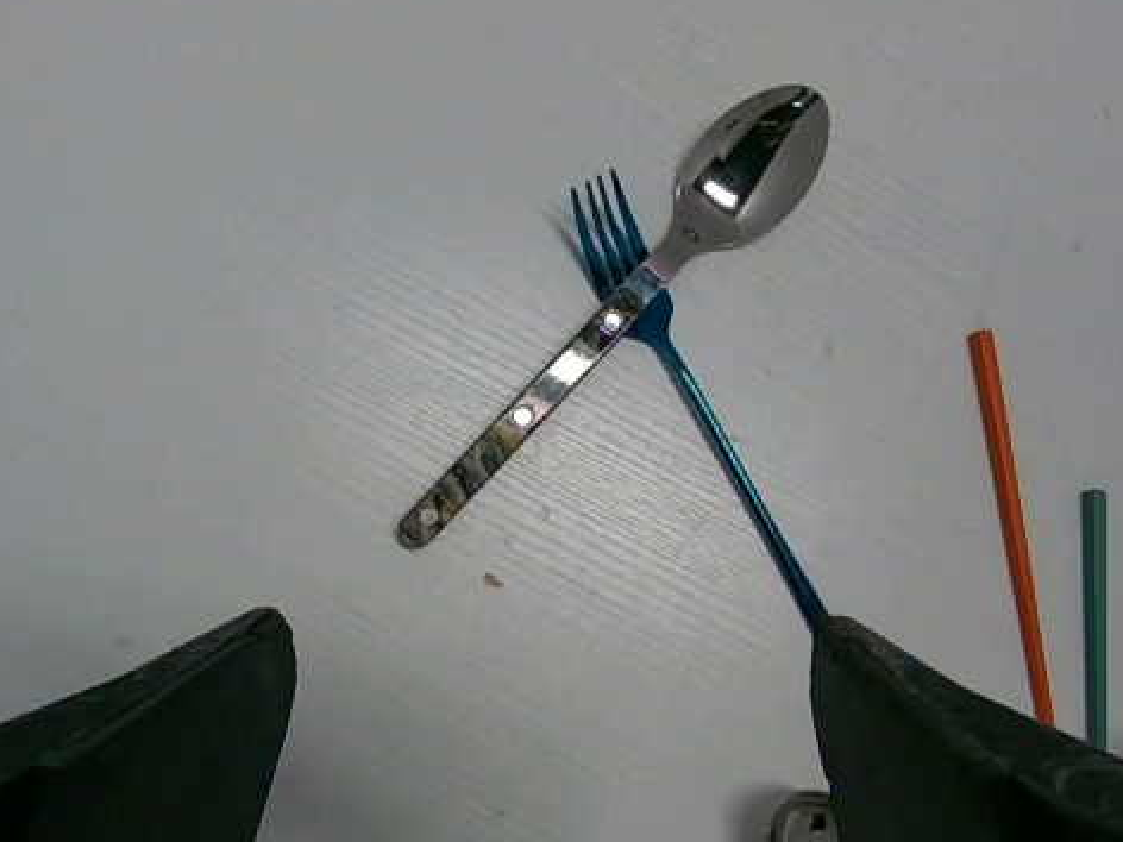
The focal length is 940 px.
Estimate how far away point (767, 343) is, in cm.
34.8
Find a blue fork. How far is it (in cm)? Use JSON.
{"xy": [612, 243], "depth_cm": 33.4}
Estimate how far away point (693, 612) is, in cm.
33.8
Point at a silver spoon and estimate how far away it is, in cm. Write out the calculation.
Pixel: (750, 172)
Edges: (403, 516), (822, 98)
Size in pixels = sqrt((822 - 403)^2 + (516 - 98)^2) = 592 px
Physical size: about 20.7 cm
Depth = focal length * physical size / size in pixels = 940 * 20.7 / 592 = 32.9 cm
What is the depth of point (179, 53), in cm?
31.0
